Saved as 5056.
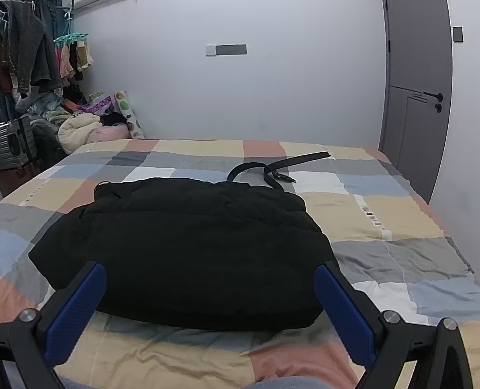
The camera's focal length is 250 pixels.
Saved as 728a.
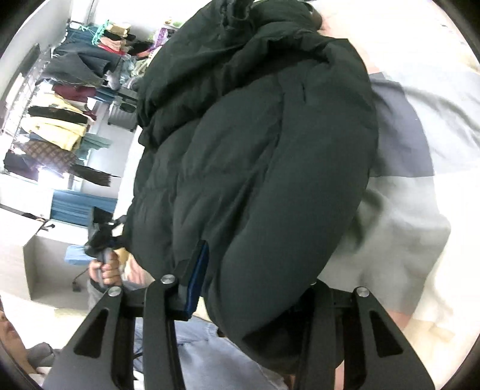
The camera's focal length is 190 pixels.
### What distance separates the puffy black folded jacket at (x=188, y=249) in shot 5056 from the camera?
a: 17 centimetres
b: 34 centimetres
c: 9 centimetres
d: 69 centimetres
b

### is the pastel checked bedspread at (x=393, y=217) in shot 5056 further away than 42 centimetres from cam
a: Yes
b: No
a

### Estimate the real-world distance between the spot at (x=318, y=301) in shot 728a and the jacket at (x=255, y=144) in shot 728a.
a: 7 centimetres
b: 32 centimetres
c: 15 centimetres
c

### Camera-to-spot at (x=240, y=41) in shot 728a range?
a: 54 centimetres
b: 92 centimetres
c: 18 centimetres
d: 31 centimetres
c

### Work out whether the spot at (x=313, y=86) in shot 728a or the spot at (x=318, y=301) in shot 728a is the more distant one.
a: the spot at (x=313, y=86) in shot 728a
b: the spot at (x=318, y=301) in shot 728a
a

